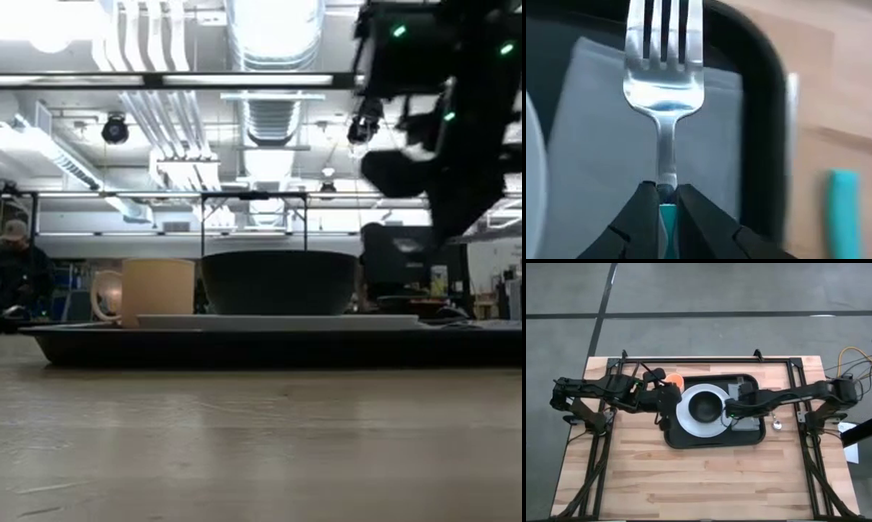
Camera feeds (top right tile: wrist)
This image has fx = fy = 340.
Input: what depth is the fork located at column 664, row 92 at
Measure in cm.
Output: 13.5
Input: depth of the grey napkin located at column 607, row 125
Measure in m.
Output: 0.223
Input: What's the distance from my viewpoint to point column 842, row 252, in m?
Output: 0.225
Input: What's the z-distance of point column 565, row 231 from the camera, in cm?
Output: 19.2
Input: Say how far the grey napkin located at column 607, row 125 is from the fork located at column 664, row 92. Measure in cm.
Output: 10.1
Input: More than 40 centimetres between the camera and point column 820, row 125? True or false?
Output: false
